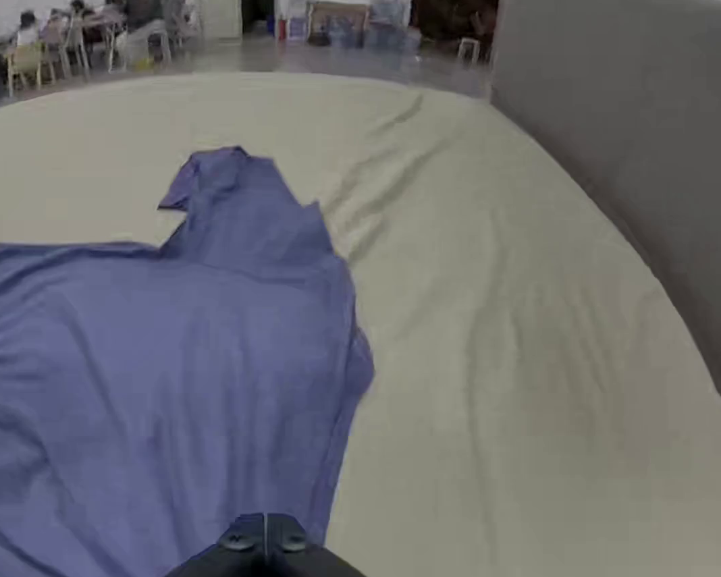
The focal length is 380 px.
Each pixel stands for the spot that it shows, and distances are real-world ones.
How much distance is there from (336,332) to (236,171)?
321 mm

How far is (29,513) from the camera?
0.531ft

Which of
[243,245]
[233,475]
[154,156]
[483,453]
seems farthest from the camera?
[154,156]

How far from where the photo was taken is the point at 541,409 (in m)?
0.321

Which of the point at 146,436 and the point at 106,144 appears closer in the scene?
the point at 146,436

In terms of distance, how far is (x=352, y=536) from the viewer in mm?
216

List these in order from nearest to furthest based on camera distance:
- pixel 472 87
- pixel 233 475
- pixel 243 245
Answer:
1. pixel 233 475
2. pixel 243 245
3. pixel 472 87

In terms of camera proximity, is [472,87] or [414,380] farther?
[472,87]

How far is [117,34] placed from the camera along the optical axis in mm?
3697

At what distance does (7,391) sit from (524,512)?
444 mm

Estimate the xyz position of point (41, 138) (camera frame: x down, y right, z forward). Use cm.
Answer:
(-42.3, -75.1, 68.6)

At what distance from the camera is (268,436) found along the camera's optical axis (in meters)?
0.251

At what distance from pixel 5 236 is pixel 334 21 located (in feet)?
20.800

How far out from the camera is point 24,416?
21.2cm

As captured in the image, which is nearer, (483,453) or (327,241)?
(483,453)

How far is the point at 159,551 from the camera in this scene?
0.176 metres

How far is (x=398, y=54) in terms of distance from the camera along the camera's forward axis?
5.387 metres

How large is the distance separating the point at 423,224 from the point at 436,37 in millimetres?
7678

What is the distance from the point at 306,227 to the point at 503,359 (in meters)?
0.252

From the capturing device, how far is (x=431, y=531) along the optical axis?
0.748 ft

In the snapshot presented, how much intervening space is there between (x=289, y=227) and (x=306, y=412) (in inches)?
9.10

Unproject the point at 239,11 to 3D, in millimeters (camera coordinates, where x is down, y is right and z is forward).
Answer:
(-4958, -1706, 5463)

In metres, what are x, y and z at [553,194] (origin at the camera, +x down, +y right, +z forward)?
(-0.193, 0.388, 0.707)
